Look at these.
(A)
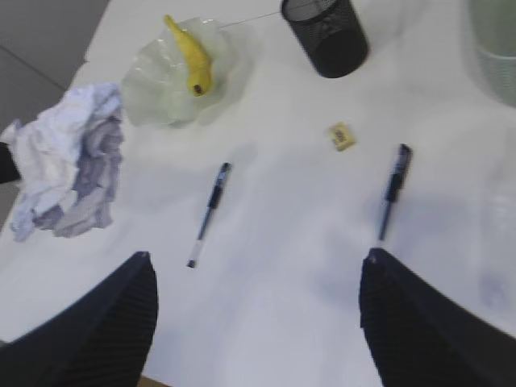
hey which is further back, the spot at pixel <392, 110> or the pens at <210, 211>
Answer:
The pens at <210, 211>
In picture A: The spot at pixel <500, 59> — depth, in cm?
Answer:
33.0 cm
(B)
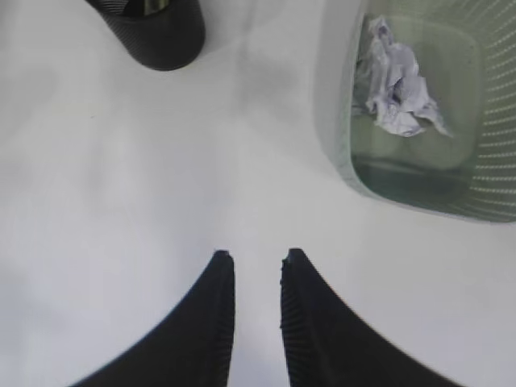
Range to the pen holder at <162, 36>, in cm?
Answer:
30.4 cm
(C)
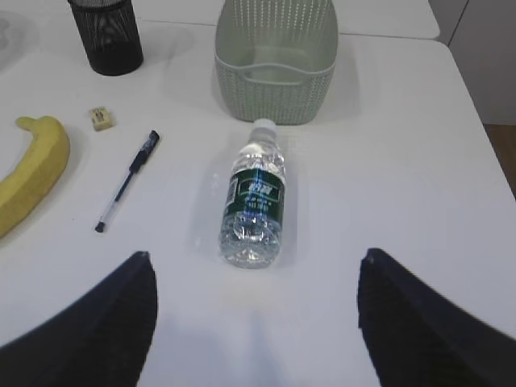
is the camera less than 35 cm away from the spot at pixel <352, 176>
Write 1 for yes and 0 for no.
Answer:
0
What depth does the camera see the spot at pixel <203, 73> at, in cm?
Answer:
59.3 cm
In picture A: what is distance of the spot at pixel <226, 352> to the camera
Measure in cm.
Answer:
44.3 cm
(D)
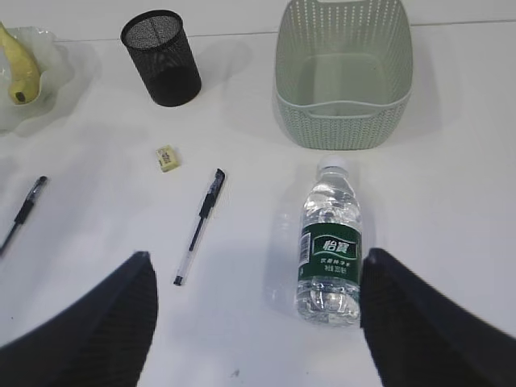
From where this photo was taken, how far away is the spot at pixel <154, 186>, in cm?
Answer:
50.3 cm
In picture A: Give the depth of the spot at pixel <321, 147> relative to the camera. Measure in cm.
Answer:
49.5 cm
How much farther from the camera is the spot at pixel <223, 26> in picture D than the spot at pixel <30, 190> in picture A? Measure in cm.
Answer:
41.5 cm
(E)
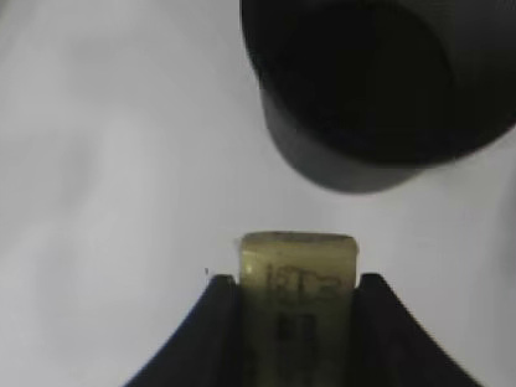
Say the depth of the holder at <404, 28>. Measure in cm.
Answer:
23.8 cm
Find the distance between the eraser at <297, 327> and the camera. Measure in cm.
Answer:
10.8 cm
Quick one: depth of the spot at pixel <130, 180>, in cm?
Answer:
25.3 cm
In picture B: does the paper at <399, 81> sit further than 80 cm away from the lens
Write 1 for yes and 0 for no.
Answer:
0
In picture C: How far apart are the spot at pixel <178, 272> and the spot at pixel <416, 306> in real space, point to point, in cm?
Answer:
33.4 cm
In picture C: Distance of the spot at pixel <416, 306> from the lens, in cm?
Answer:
8.5 cm
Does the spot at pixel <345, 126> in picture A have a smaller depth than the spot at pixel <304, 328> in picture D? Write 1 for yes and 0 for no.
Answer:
0
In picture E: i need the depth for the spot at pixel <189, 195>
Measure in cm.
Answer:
25.1 cm
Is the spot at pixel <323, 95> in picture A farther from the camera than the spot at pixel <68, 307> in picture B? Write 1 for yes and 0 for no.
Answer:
1
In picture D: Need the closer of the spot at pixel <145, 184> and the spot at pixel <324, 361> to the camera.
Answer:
The spot at pixel <324, 361>
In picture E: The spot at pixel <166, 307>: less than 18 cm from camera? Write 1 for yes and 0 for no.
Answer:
0
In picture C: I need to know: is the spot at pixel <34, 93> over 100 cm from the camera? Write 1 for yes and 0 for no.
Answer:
0
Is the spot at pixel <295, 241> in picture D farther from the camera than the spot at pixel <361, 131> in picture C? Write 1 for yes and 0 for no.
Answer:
0
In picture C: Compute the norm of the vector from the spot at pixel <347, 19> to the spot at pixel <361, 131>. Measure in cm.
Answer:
28.4 cm
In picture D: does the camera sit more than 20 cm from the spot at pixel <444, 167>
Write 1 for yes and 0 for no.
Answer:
1
